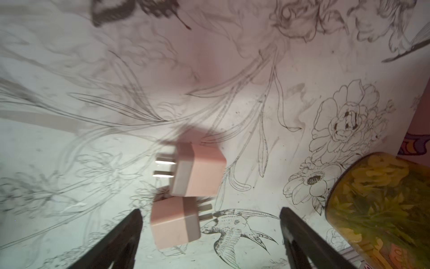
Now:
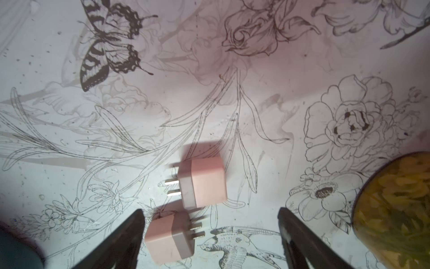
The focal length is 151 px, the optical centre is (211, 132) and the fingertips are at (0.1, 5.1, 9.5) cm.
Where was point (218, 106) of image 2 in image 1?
[250, 84]
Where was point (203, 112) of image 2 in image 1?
[235, 87]
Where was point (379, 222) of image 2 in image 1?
[350, 205]
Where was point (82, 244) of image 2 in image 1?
[55, 231]
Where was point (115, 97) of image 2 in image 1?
[138, 45]
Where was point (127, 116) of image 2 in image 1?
[147, 74]
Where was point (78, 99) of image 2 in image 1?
[83, 35]
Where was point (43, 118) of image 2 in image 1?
[18, 49]
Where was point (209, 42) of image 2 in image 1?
[257, 10]
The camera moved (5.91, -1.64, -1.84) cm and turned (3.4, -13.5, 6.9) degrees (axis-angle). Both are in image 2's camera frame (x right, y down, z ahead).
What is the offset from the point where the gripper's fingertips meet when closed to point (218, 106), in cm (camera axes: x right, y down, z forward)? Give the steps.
Same point in image 1: (250, 84)
Lens distortion: small
With the camera's turn undone = (250, 84) rotated by (-3.4, 13.5, -6.9) degrees = (284, 83)
Shift in x = 284 - 218 = 66 px
Pixels from centre = 284 - 211 = 73 px
Depth = (focal length * move right - pixels from centre * move ahead) / shift = (151 * 5.91 - 73 * (-1.84)) / 66 = (892.41 - (-134.32)) / 66 = 1026.73 / 66 = 15.6 cm
Right of the camera: about 0.7 cm
Down from the camera: about -2.5 cm
From the fingertips = (right, down, depth) - fingertips = (0.7, -2.5, 15.6) - (0.1, 5.1, 9.5) = (0.6, -7.6, 6.1) cm
If I closed now, would that point be between the fingertips? no
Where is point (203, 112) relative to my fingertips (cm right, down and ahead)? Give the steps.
Same point in image 1: (235, 87)
Lens distortion: small
With the camera's turn undone = (235, 87) rotated by (-3.4, 13.5, -6.9) degrees = (267, 89)
Shift in x = 267 - 203 = 64 px
Pixels from centre = 267 - 211 = 56 px
Depth = (focal length * move right - pixels from centre * move ahead) / shift = (151 * 5.91 - 56 * (-1.84)) / 64 = (892.41 - (-103.04)) / 64 = 995.45 / 64 = 15.6 cm
Right of the camera: about -0.8 cm
Down from the camera: about -1.9 cm
From the fingertips = (right, down, depth) - fingertips = (-0.8, -1.9, 15.6) - (0.1, 5.1, 9.5) = (-0.9, -7.0, 6.1) cm
If I closed now, would that point be between the fingertips? no
